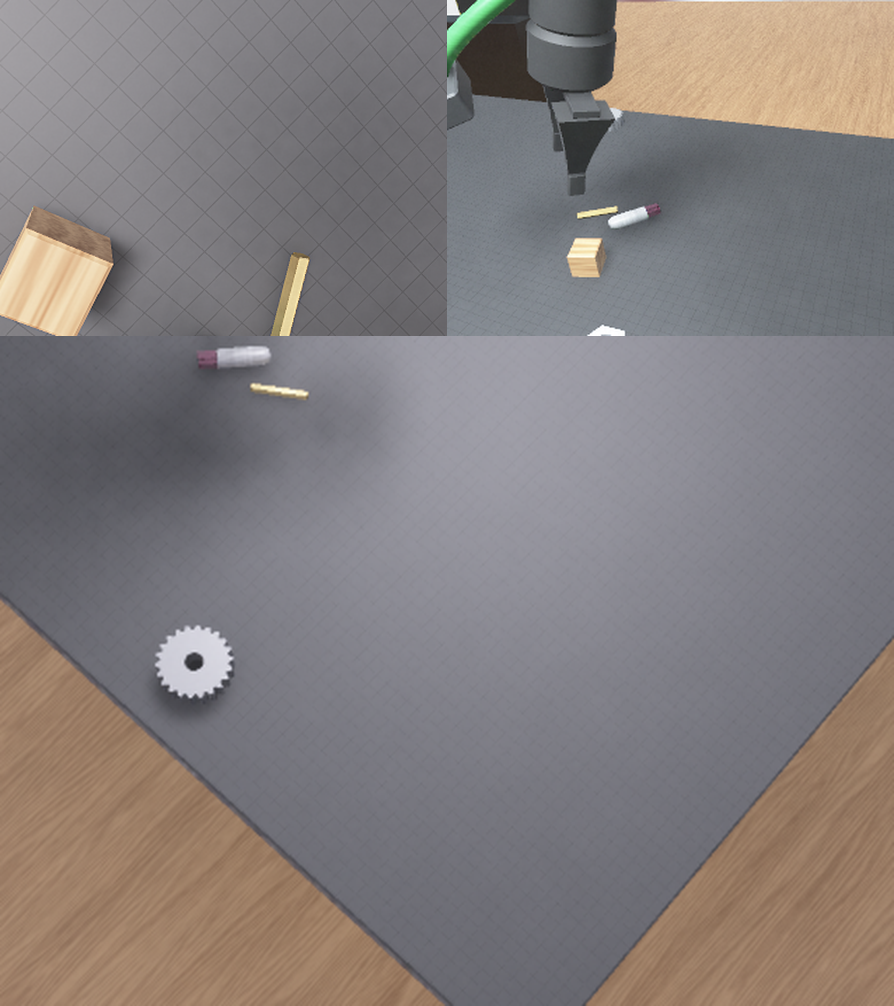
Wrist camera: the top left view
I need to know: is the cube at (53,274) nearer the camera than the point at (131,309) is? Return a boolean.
true
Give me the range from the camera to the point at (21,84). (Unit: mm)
164 mm
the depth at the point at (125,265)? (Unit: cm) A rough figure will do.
18 cm
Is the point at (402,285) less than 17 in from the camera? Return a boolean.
true
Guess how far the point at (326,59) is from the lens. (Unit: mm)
185 mm
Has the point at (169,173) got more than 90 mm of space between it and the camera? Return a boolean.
true
